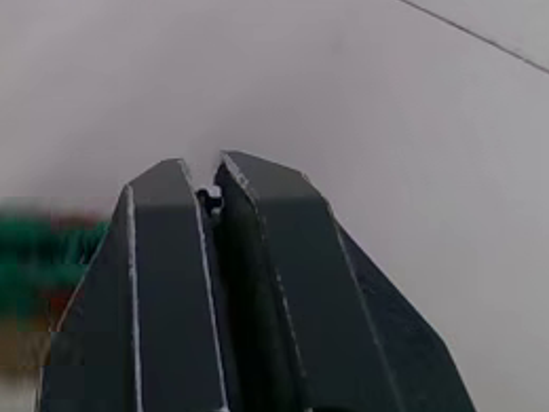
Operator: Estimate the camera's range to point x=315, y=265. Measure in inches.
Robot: about 2.8 inches
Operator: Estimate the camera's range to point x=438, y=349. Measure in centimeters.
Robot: about 7.1 centimeters
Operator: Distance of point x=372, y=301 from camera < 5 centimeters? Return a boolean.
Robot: false
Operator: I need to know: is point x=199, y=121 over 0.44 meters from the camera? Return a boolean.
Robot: false
